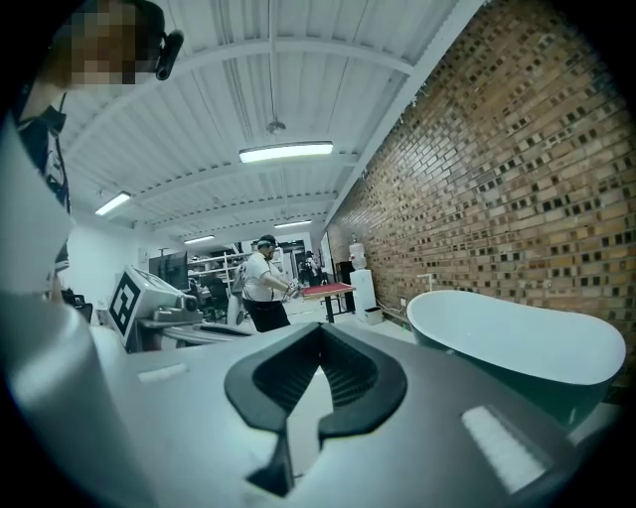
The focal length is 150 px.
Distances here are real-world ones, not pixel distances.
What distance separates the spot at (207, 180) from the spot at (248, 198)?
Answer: 4.5 ft
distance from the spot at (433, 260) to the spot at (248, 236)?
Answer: 15.1 ft
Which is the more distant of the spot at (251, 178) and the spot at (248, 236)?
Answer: the spot at (248, 236)
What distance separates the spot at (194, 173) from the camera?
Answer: 6.2 ft
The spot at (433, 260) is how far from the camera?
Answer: 4.0 ft
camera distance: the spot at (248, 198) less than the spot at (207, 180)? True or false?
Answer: false
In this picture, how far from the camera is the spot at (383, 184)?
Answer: 5.9 ft
